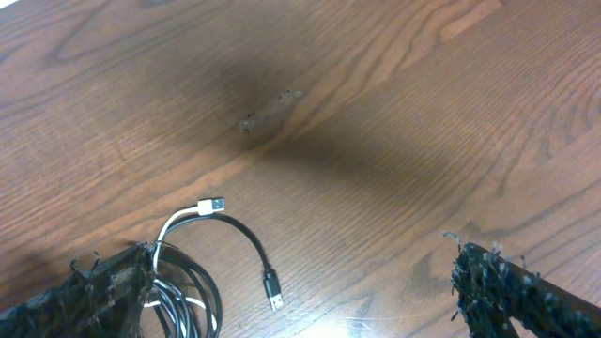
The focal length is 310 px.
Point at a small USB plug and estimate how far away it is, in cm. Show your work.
Location: (272, 283)
Edge pixels: (267, 271), (278, 308)
Size in pixels = √((278 − 267)² + (308 − 271)²) = 39 px
Actual size ≈ 3.7 cm
Distance = focal length × actual size / size in pixels = 310 × 3.7 / 39 = 29.4 cm
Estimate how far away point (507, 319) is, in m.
0.08
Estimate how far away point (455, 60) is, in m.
0.37
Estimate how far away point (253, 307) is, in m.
0.30
